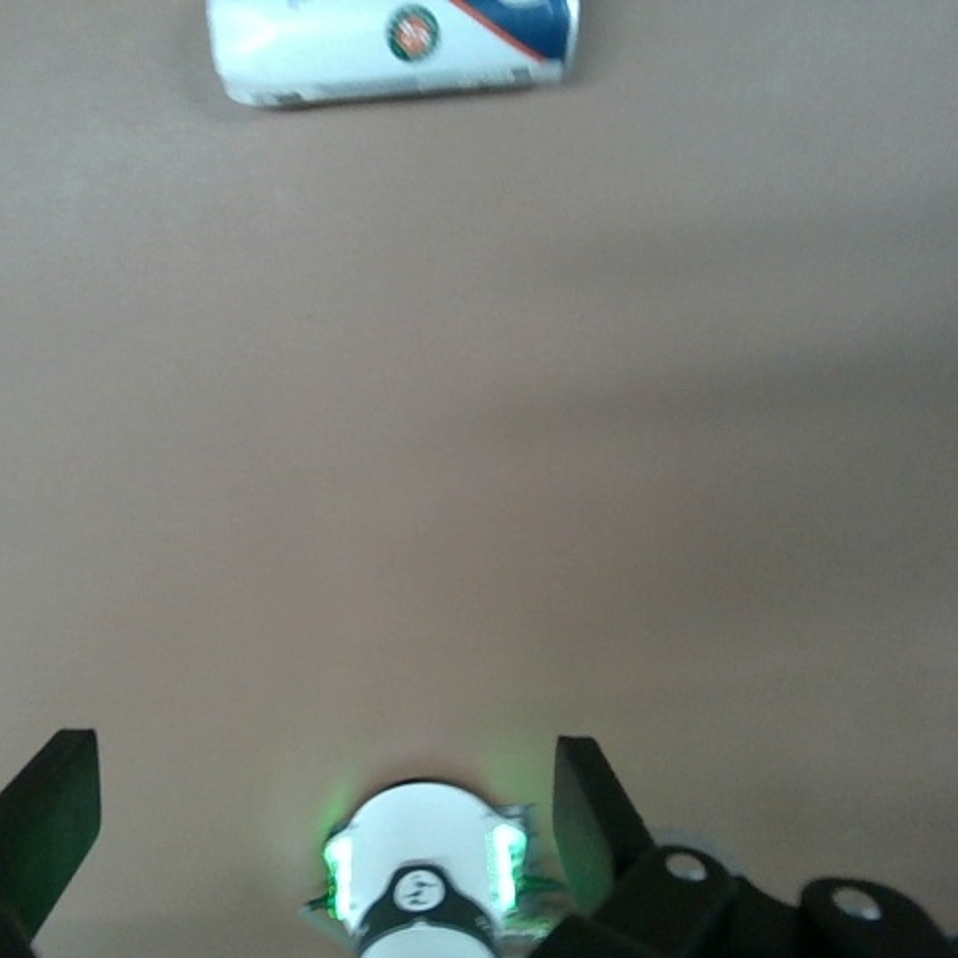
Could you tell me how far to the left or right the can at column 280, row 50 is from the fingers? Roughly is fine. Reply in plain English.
Roughly 2 inches to the left for the can at column 280, row 50.
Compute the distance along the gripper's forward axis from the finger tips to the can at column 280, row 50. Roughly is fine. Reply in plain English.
It's 12 inches.
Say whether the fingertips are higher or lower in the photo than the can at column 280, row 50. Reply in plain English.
The fingertips are lower in the photo.
